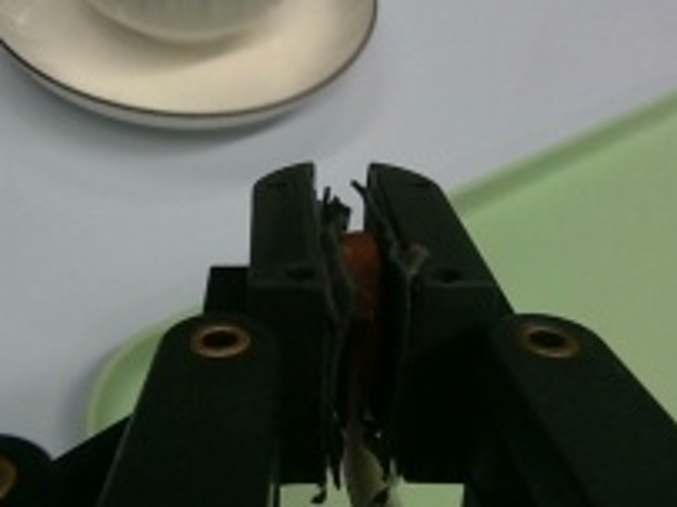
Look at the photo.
Seen from the camera, the spot at (458, 81) lies further off than the spoon handle seen at (361, 288) by about 26.4 centimeters.
Weighing the spot at (561, 261) against the spot at (161, 318) for camera distance, the nearer is the spot at (161, 318).
The image puts the spot at (71, 81) at a depth of 29.0 centimeters.
In camera coordinates, the spot at (298, 228) has a depth of 9.1 centimeters.
In the real scene, the spoon handle seen at (361, 288) and the spot at (161, 318) are separated by 17.6 centimeters, point to point.
The camera is separated from the spot at (395, 411) by 8.7 centimeters.
From the spot at (458, 81) to the spot at (298, 228) it is 28.5 centimeters.
The camera is separated from the spot at (235, 321) by 7.6 centimeters.
